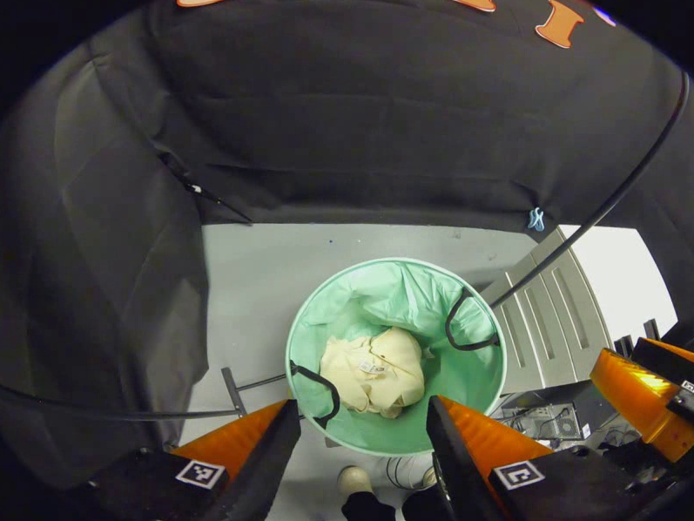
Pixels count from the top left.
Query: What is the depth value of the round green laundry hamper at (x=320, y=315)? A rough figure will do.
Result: Close to 0.54 meters.
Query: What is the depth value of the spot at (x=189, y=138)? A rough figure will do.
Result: Close to 0.70 meters.
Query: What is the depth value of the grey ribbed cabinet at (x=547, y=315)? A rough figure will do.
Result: Close to 0.55 meters.
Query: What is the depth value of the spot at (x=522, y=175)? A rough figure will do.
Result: Close to 0.88 meters.
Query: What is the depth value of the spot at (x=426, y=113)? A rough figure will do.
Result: Close to 0.68 meters.
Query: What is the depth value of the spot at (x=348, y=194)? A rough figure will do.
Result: Close to 1.04 meters.
